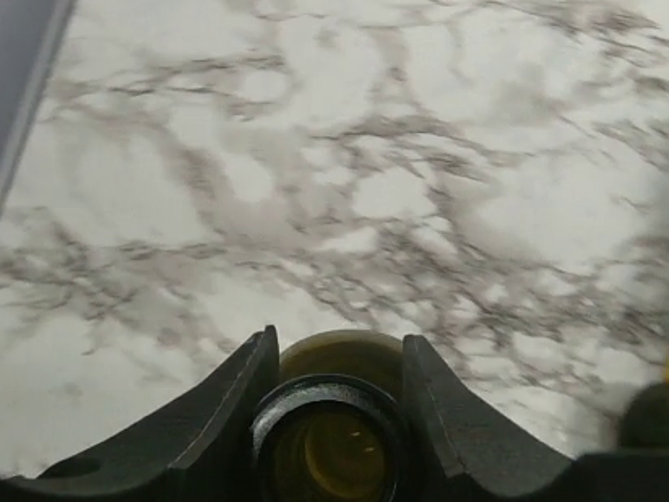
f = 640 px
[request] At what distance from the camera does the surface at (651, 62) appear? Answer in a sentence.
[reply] The camera is 469 mm from the surface at (651, 62).
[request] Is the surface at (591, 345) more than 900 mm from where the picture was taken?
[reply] No
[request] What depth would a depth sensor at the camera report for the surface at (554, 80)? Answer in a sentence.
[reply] It's roughly 467 mm from the lens.
